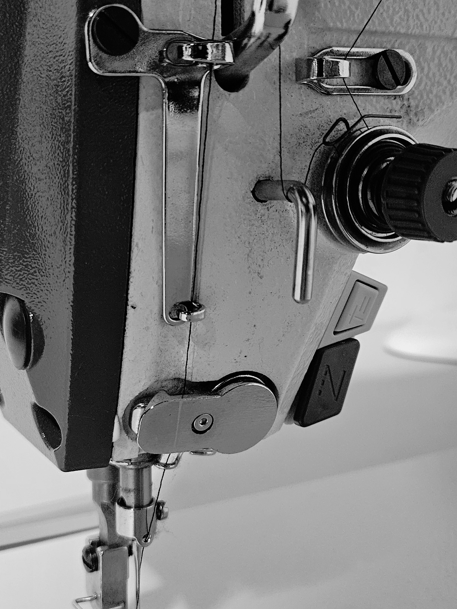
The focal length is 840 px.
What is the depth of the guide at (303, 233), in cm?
18.0
